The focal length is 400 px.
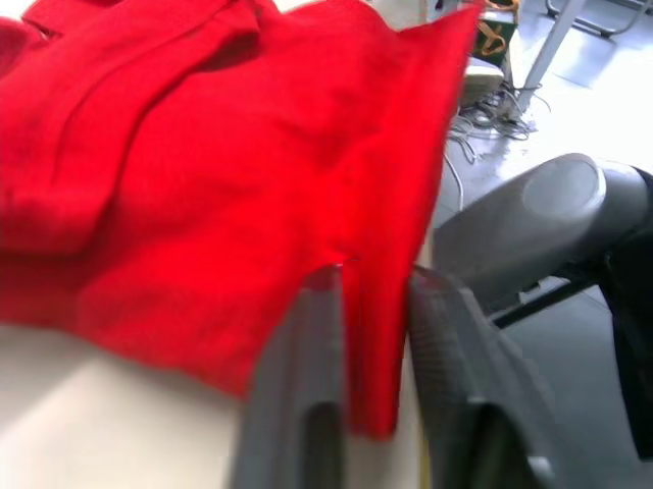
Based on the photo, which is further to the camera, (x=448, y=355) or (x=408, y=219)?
(x=408, y=219)

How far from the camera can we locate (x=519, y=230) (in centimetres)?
34.7

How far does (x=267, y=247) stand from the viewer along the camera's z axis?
0.358 ft

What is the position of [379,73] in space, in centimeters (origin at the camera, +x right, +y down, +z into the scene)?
(2.0, -6.3, 14.8)

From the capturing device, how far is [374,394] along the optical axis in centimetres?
8.4

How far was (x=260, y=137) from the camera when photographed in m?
0.13

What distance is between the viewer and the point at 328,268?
8.2cm

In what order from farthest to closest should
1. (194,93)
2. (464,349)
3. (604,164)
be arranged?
(604,164) → (194,93) → (464,349)

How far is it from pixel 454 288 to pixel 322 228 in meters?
0.05

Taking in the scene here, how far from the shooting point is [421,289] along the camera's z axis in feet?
0.25

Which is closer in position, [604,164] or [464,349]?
[464,349]

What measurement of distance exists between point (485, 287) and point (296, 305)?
1.148 ft

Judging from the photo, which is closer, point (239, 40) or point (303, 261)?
point (303, 261)

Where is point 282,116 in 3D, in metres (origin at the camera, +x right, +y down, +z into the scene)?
(-0.015, -0.043, 0.134)

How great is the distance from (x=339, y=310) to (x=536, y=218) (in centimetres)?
31.6

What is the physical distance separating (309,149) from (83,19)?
5.36 inches

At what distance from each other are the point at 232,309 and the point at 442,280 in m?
0.05

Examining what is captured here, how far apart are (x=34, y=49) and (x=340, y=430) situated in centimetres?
19.3

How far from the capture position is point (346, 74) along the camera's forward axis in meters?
0.15

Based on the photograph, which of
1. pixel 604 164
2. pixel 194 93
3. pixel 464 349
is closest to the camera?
pixel 464 349

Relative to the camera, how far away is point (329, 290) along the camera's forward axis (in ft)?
0.25

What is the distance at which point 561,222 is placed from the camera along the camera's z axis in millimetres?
320

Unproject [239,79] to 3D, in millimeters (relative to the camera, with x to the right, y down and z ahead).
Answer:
(-31, -60, 146)
